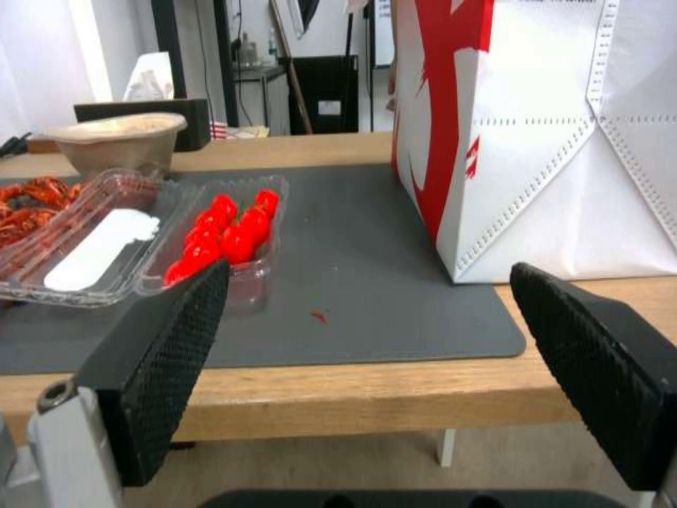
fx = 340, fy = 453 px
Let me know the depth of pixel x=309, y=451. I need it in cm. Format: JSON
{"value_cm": 112.1}
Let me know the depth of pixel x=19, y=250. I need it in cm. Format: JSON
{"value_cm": 26.7}
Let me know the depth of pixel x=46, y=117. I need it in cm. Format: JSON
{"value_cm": 75.6}
